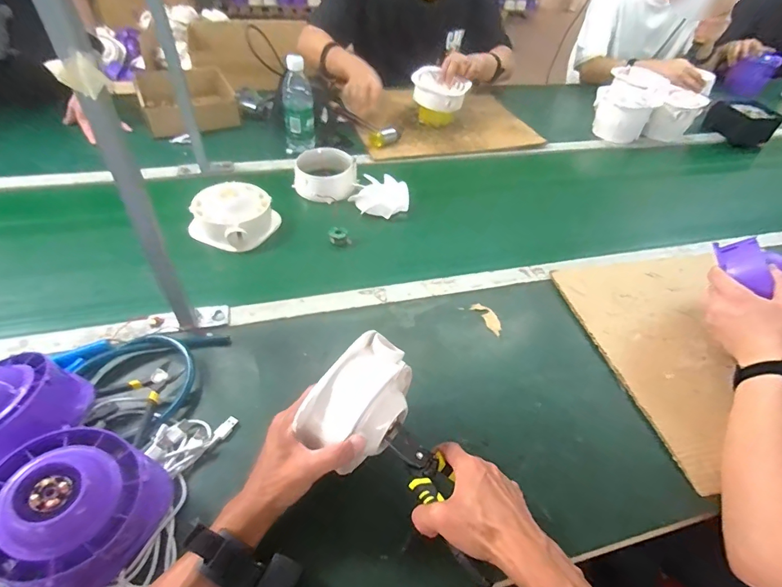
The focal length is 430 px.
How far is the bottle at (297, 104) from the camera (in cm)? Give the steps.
Edge pixels: (291, 53), (300, 153)
True size ≈ 21.5 cm
Apparent size = √((300 - 291)² + (153 - 53)²) = 100 px
Distance = focal length × true size / apparent size = 430 × 21.5 / 100 = 92.5 cm
